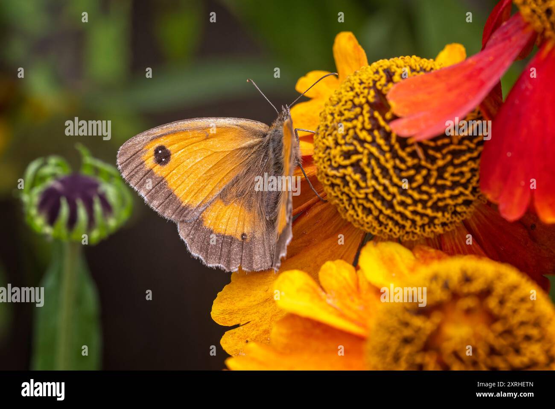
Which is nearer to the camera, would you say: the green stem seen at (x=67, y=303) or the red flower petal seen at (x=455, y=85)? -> The red flower petal is closest.
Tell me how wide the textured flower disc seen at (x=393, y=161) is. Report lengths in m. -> Maybe 0.021 m.
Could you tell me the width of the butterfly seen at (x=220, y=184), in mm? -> About 31 mm, judging by the image.
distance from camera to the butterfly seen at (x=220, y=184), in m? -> Looks like 0.137 m.
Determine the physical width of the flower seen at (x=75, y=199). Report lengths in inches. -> roughly 0.6 in
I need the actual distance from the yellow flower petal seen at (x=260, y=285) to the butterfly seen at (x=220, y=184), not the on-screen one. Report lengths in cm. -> My estimate is 2.2 cm.
